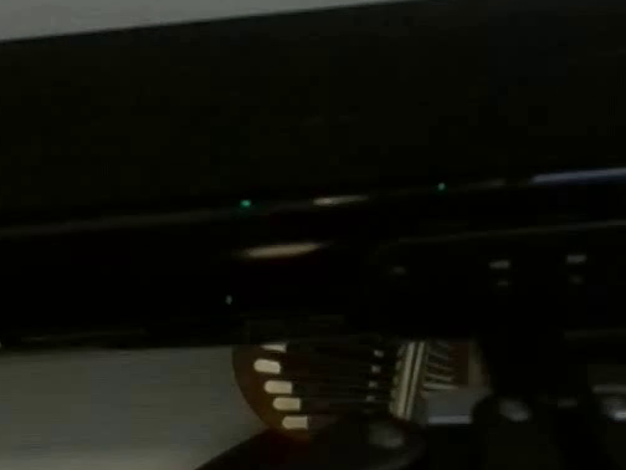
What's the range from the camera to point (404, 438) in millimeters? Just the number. 119
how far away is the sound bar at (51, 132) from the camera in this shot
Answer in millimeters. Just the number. 182
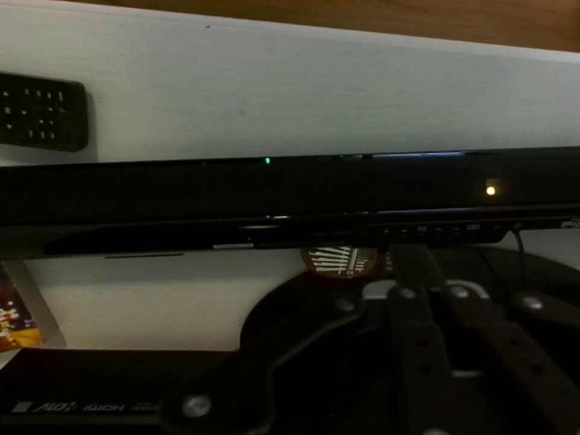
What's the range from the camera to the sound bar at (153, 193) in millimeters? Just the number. 342
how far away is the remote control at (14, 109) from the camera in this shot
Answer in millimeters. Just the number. 368
